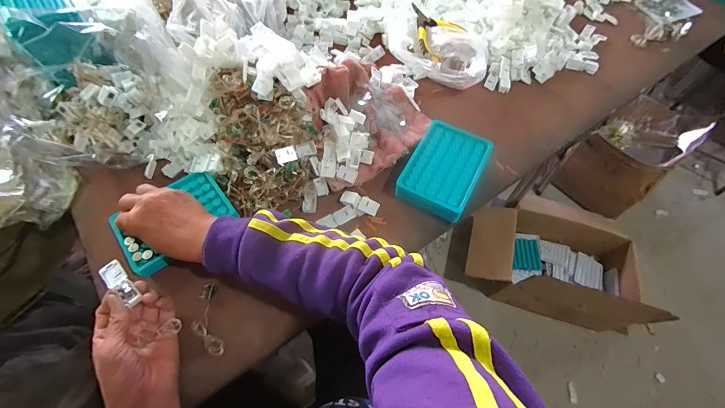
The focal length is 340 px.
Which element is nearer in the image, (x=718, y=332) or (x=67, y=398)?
(x=67, y=398)

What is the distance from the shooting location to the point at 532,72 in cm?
63.8

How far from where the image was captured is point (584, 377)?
1.054 metres

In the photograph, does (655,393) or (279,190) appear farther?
(655,393)

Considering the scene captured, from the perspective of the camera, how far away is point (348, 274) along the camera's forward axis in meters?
0.311

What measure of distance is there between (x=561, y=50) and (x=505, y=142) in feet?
0.909

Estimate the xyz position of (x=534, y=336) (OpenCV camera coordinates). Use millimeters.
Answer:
(574, 442, 1121)

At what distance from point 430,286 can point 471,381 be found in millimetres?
95

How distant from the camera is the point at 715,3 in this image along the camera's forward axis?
82.1cm

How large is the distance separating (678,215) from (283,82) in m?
1.648

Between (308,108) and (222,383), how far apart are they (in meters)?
0.354

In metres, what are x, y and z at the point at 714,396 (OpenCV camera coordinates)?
(1.075, 0.589, 1.029)

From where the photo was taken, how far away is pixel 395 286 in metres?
0.279

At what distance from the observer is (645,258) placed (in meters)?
1.275

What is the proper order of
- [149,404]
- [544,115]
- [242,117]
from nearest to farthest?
1. [149,404]
2. [242,117]
3. [544,115]

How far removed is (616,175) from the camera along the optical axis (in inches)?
44.93

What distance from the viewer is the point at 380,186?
1.618 ft

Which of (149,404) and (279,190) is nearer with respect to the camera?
(149,404)

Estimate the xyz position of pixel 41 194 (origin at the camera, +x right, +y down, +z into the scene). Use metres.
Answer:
(-0.426, -0.013, 0.446)

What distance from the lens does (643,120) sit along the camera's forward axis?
1.280 meters

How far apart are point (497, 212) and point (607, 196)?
1.435 feet

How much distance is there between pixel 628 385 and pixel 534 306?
14.50 inches

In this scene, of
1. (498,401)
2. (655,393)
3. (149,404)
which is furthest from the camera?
(655,393)
